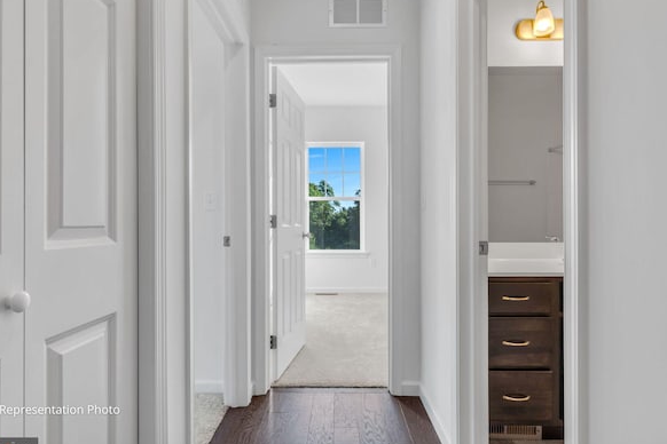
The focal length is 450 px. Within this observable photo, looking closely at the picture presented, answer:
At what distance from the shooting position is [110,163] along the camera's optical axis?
116 centimetres

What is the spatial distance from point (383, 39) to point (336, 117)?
369cm

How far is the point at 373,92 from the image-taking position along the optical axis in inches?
218

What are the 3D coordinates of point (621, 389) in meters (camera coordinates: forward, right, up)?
(0.90, 0.56, -0.33)

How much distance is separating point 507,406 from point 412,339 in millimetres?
697

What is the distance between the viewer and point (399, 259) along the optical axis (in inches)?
107

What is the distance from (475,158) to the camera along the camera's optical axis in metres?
1.85

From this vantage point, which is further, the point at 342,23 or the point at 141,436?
the point at 342,23

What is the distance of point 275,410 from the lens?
2490mm

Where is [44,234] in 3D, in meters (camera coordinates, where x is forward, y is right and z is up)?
(0.92, -0.60, -0.02)

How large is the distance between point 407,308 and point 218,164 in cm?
140

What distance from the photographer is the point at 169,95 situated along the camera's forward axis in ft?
4.63

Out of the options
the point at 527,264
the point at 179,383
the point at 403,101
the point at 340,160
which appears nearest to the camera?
the point at 179,383

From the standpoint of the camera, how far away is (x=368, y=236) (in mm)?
6421

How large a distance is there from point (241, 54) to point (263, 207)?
2.91ft

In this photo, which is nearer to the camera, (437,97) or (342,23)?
(437,97)

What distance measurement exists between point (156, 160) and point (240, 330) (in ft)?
4.72

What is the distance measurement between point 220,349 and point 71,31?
2010 millimetres

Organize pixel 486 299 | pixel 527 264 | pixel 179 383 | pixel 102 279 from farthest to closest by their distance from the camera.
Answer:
pixel 527 264, pixel 486 299, pixel 179 383, pixel 102 279

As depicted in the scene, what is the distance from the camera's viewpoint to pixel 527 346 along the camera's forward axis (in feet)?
6.97

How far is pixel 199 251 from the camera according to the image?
8.50 ft

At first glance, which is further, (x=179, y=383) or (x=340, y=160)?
(x=340, y=160)

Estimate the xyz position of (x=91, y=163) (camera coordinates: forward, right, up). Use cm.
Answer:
(108, -58, 14)
